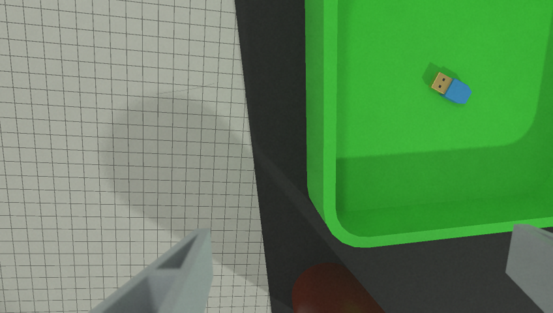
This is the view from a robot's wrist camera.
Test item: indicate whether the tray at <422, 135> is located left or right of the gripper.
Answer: right
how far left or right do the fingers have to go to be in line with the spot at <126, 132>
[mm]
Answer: 127 mm left
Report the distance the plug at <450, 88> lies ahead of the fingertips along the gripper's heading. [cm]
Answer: around 16.0 cm
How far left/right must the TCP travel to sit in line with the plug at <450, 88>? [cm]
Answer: 9.9 cm right
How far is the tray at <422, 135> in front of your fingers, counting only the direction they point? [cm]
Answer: around 16.7 cm
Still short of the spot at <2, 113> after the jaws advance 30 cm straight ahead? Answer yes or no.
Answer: no
